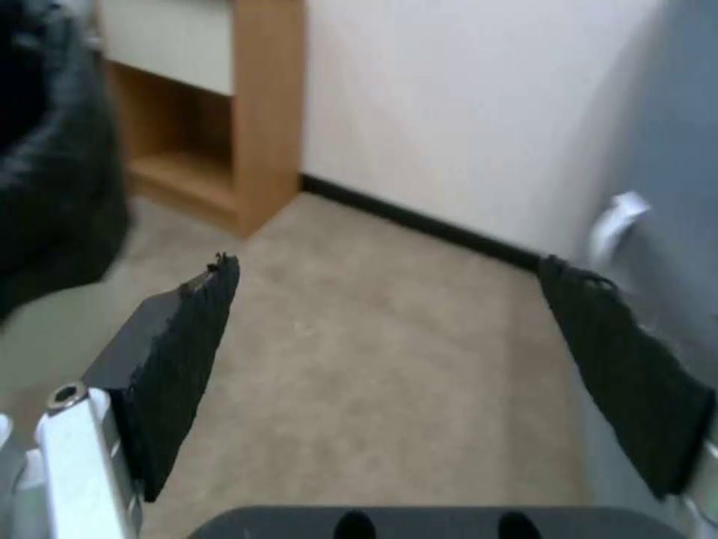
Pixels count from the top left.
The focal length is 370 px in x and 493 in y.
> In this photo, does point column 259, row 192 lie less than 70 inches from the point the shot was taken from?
Yes
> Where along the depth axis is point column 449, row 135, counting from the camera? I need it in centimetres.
100.0 centimetres
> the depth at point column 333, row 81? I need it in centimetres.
106.6 centimetres
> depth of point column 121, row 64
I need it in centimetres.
93.7 centimetres
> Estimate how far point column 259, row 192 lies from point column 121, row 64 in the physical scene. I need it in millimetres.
424 millimetres
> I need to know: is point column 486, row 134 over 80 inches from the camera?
No
